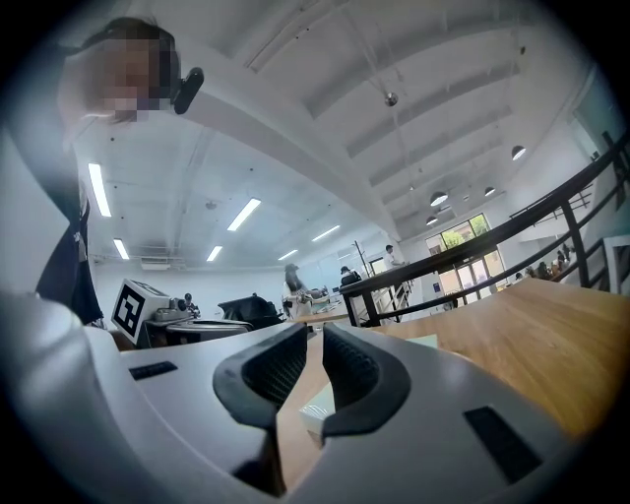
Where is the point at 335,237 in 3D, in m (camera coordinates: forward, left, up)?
(6.449, -0.953, 0.512)

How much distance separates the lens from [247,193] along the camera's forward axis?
3.45 metres

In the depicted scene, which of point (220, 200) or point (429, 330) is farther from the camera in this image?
point (220, 200)

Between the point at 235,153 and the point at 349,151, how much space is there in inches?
98.45

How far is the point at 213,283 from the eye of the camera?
516.2 cm

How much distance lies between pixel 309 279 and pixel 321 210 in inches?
118.38

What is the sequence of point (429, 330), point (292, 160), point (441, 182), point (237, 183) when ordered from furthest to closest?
point (441, 182), point (237, 183), point (292, 160), point (429, 330)

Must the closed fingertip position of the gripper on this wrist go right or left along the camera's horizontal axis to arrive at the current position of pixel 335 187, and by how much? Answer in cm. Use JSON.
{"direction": "right", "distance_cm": 28.7}

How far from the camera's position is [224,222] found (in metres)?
4.18

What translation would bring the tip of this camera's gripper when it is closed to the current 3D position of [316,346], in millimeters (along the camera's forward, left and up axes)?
(636, -24, -485)

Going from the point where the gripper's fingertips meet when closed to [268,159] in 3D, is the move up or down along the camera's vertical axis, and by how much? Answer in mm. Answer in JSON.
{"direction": "up", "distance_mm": 1908}

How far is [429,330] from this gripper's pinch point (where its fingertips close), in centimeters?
64.5

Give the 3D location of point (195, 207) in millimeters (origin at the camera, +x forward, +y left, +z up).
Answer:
(3080, 2950, 1056)

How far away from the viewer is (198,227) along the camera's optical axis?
3.81m

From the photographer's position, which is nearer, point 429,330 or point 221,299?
point 429,330

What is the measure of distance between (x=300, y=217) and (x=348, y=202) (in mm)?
3272

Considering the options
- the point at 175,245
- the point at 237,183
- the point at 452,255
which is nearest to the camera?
the point at 452,255

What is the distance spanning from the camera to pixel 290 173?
328.7 centimetres

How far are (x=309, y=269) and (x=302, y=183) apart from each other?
3.89 m

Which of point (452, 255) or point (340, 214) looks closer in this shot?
point (452, 255)

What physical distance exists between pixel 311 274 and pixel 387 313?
570.0cm

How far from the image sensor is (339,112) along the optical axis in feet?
7.01

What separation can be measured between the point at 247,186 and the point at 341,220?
12.642 feet

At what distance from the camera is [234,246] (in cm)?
568.3

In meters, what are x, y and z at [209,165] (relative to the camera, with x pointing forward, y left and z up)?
(2.315, 2.019, 1.621)

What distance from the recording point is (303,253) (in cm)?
681.4

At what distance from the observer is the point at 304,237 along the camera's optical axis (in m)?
6.76
